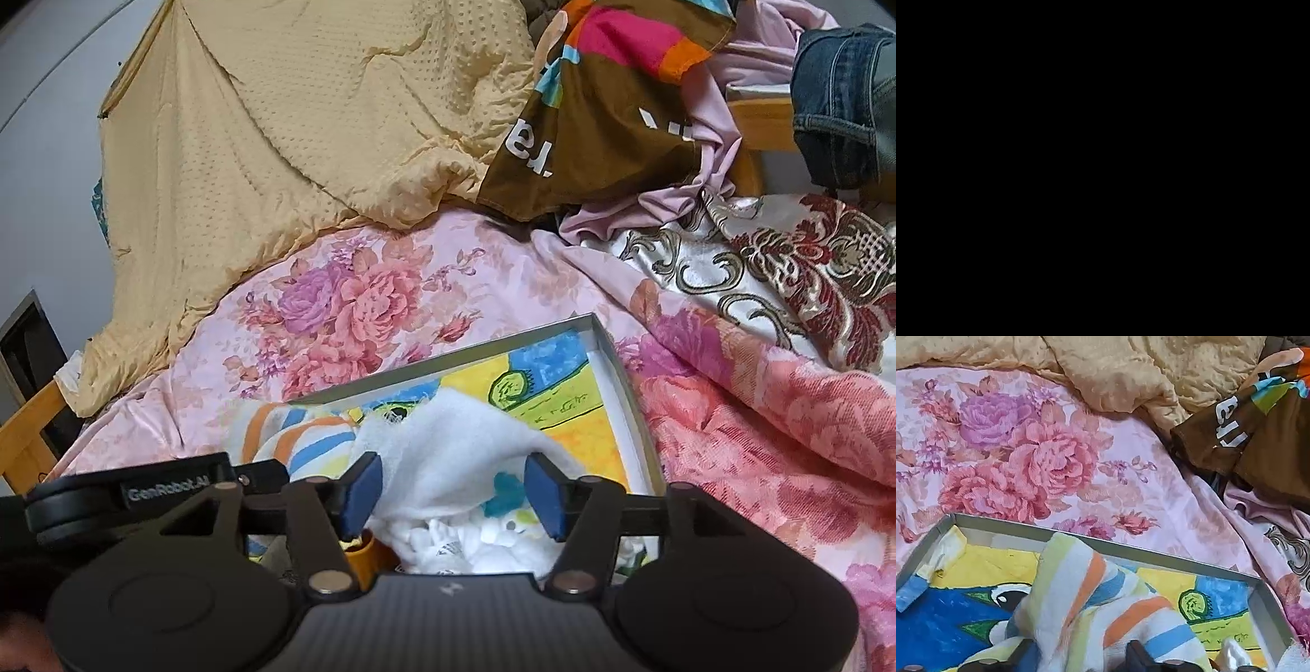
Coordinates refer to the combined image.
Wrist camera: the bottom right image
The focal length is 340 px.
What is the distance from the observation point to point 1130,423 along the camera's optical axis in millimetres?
611

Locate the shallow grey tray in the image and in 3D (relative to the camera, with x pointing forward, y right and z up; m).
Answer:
(1267,612), at (0.330, 0.182, -0.111)

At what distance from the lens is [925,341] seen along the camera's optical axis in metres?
0.512

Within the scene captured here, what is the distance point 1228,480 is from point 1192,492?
0.070m

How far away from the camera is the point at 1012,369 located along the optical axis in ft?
1.906

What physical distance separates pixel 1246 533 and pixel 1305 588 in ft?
0.381

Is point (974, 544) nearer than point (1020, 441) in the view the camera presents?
Yes

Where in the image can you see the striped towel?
[1101, 612]

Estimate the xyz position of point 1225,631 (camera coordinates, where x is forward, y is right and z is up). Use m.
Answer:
(0.313, 0.127, -0.125)

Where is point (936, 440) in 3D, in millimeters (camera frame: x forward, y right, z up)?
(444, -235, 100)

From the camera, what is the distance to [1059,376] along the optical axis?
1.968 ft

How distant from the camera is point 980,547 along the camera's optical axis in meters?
0.330

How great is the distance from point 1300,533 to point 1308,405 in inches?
8.57

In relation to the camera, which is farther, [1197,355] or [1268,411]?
[1197,355]

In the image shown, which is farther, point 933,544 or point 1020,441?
point 1020,441

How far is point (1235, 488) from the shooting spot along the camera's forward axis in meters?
0.526

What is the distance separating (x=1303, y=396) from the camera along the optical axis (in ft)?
1.633

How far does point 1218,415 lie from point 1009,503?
386 millimetres

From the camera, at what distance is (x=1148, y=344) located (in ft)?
2.440
